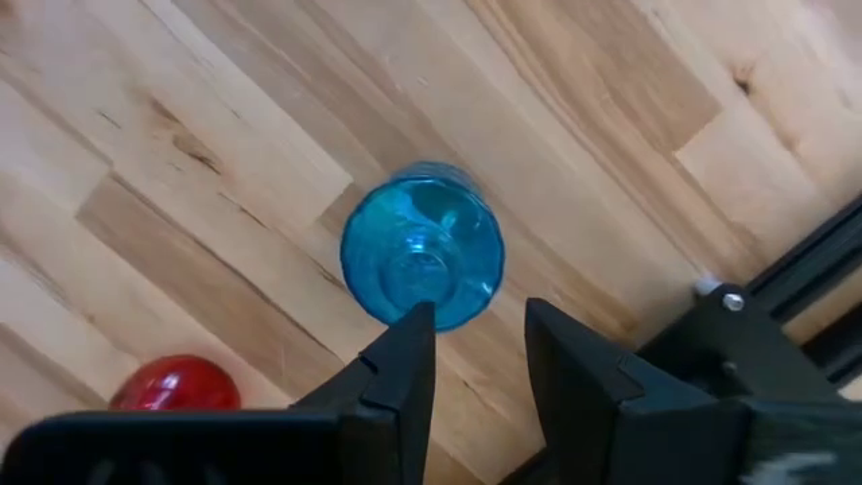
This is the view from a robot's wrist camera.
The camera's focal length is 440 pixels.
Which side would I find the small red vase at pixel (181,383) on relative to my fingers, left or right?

left

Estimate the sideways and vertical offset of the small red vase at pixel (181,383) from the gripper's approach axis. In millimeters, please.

left by 158 millimeters and down by 106 millimeters

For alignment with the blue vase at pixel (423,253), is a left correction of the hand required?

yes

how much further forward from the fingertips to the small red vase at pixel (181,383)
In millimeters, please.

106 millimeters

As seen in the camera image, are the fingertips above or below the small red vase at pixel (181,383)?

above

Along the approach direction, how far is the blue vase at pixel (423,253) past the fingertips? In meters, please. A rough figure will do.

0.04 meters

